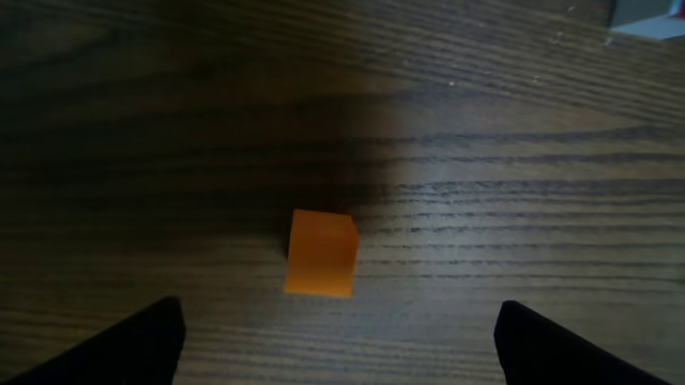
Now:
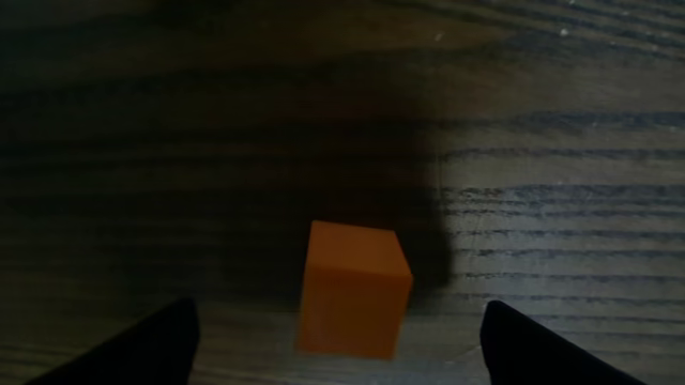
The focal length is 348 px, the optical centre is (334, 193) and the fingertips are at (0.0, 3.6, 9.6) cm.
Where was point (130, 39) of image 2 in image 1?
[172, 87]
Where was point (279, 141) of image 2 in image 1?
[271, 154]
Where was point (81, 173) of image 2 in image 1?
[133, 178]
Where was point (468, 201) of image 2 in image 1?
[400, 193]
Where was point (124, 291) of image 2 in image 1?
[158, 264]
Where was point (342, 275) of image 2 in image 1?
[314, 237]
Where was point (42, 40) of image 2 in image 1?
[112, 89]
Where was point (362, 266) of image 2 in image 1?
[327, 232]
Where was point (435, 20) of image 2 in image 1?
[370, 76]
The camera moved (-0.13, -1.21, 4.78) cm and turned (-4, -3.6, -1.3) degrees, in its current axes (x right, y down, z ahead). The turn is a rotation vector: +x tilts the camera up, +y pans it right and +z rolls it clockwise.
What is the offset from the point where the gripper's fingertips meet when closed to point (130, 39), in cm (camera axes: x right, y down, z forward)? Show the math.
In image 1: (172, 87)
Lens distortion: small
With the camera's turn undone = (172, 87) rotated by (4, 3.6, 1.3) degrees = (197, 60)
Shift in x = 197 - 130 = 67 px
Pixels from centre = 197 - 334 = -137 px
Depth = (focal length * move right - pixels from centre * move ahead) / shift = (348 * (-0.13) - (-137) * 4.78) / 67 = (-45.24 - (-654.86)) / 67 = 609.62 / 67 = 9.1 cm
Right of the camera = (x - centre x) * depth / focal length = (130 - 334) * 9.1 / 348 = -5.3 cm
Down from the camera = (y - centre y) * depth / focal length = (39 - 193) * 9.1 / 348 = -4.0 cm
Offset = (right, down, depth) - fingertips = (-5.3, -4.0, 9.1) - (0.0, 3.6, 9.6) = (-5.3, -7.6, -0.5) cm
Is that point where the fingertips would close? no
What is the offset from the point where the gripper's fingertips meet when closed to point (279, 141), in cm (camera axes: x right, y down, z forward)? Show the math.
In image 1: (271, 154)
Lens distortion: small
With the camera's turn undone = (271, 154) rotated by (4, 3.6, 1.3) degrees = (294, 128)
Shift in x = 294 - 279 = 15 px
Pixels from centre = 294 - 334 = -40 px
Depth = (focal length * move right - pixels from centre * move ahead) / shift = (348 * (-0.13) - (-40) * 4.78) / 15 = (-45.24 - (-191.2)) / 15 = 145.96 / 15 = 9.7 cm
Right of the camera = (x - centre x) * depth / focal length = (279 - 334) * 9.7 / 348 = -1.5 cm
Down from the camera = (y - centre y) * depth / focal length = (141 - 193) * 9.7 / 348 = -1.4 cm
Offset = (right, down, depth) - fingertips = (-1.5, -1.4, 9.7) - (0.0, 3.6, 9.6) = (-1.5, -5.0, 0.1) cm
Is that point where the fingertips would close? no
